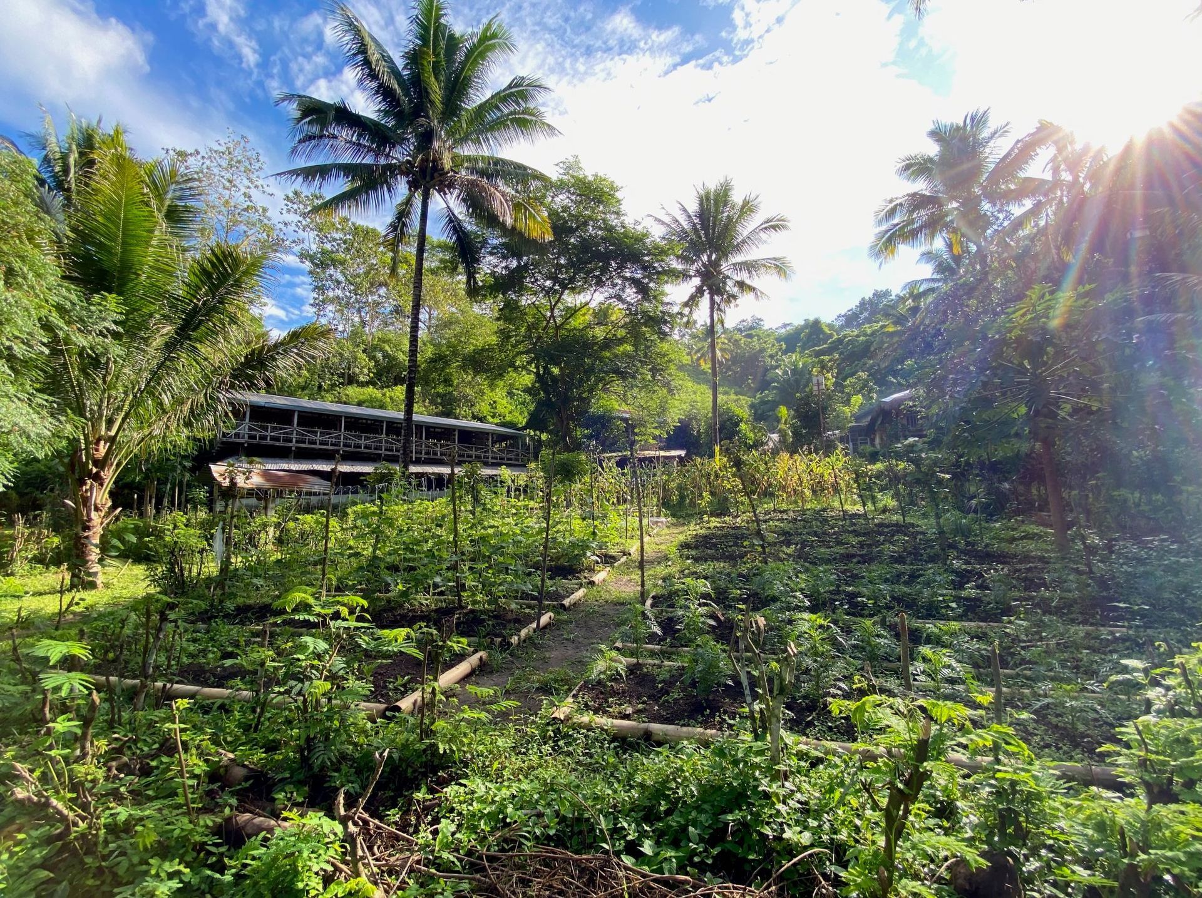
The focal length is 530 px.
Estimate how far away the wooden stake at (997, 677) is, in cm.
222.9
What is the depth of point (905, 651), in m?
2.246
